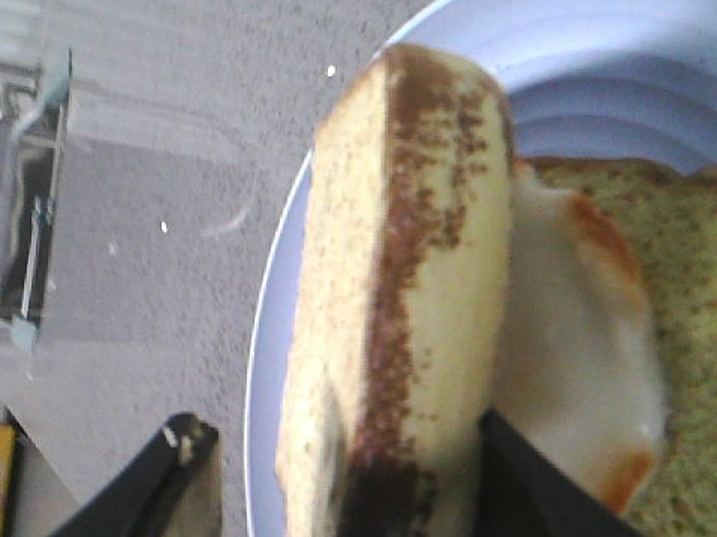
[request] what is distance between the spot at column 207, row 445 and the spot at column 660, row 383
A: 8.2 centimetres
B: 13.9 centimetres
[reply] A: 8.2 centimetres
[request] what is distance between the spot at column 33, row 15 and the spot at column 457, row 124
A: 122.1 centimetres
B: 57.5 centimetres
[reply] A: 122.1 centimetres
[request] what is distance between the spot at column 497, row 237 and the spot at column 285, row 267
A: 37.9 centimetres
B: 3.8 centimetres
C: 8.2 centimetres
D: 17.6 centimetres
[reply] D: 17.6 centimetres
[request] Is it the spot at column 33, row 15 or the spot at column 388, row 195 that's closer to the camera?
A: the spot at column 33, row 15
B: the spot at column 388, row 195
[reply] B: the spot at column 388, row 195
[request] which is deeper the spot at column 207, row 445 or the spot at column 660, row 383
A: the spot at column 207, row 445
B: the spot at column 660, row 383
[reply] B: the spot at column 660, row 383
